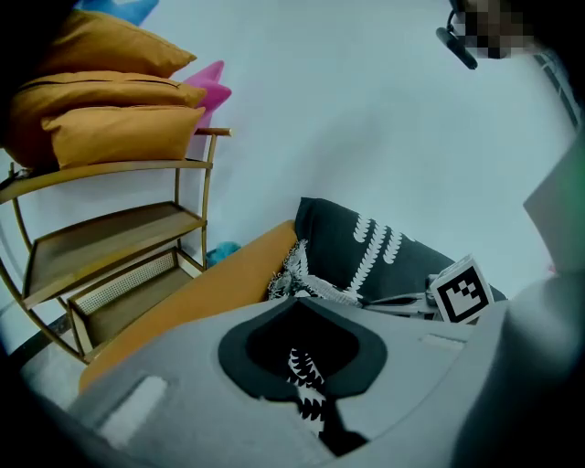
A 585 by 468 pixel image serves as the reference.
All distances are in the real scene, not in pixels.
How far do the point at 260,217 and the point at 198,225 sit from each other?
0.845 ft

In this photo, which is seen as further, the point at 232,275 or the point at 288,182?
the point at 288,182

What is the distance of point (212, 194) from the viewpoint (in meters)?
0.650

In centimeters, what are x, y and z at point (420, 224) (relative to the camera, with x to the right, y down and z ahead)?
(48.2, -3.1, 41.0)

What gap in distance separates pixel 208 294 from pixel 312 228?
364 mm

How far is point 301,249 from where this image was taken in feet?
1.327

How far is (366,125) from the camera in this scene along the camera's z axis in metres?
0.381

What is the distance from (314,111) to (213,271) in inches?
23.83

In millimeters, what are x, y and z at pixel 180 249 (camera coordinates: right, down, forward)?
(-667, 103, 678)

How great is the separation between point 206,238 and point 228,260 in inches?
15.57

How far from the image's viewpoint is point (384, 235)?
428 mm

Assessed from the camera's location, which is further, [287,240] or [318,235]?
[318,235]

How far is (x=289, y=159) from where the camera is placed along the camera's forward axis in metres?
0.499

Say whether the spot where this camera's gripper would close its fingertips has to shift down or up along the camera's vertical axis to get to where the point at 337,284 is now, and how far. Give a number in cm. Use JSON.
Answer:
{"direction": "down", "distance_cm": 13.5}

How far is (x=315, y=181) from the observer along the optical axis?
1.620 feet

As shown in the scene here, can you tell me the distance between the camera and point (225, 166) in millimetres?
591

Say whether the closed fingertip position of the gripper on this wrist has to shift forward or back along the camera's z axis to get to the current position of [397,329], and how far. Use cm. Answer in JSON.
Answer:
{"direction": "back", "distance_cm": 5.7}

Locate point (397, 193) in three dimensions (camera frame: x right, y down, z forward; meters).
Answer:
(0.371, -0.141, 0.415)

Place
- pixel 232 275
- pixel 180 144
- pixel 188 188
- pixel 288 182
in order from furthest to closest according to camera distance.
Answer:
pixel 188 188 > pixel 288 182 > pixel 180 144 > pixel 232 275

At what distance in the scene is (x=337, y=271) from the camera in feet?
1.513

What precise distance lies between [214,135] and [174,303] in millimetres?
506

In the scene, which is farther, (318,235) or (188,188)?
(188,188)

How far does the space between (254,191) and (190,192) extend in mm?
352

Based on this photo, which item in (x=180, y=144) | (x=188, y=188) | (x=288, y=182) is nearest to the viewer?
(x=180, y=144)

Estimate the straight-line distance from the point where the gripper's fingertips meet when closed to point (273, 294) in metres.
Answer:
0.162

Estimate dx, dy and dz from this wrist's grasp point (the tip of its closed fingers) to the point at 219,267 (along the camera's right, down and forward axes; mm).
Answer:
(-141, 10, 118)

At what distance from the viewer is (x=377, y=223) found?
445 millimetres
